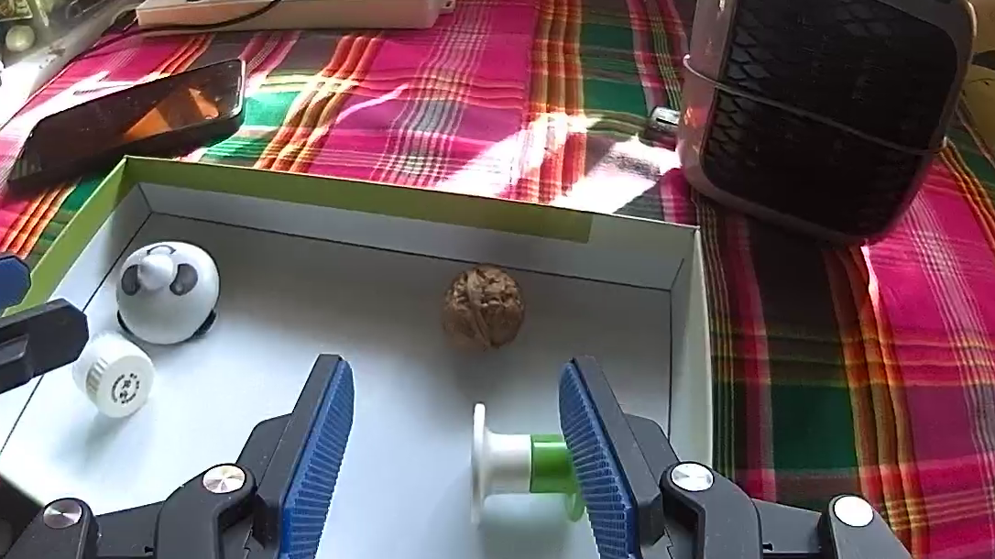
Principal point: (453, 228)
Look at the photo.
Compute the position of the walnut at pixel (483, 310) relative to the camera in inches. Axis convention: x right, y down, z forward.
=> (0.4, 1.0, 6.9)
